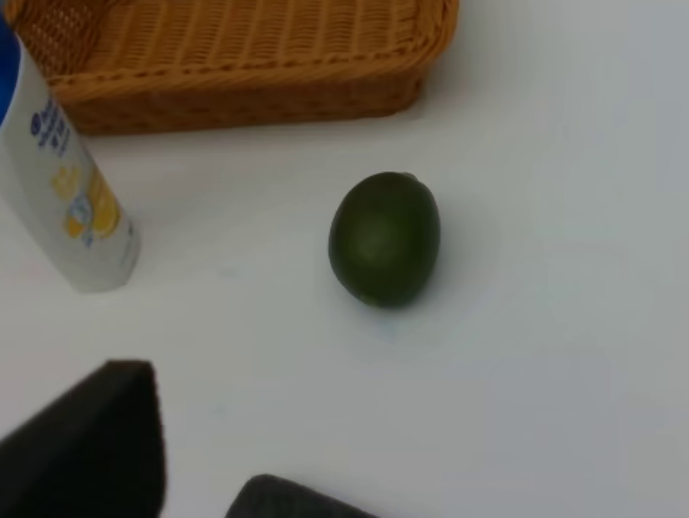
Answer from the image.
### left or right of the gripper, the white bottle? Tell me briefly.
Looks like left.

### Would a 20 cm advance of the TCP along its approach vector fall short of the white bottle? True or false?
True.

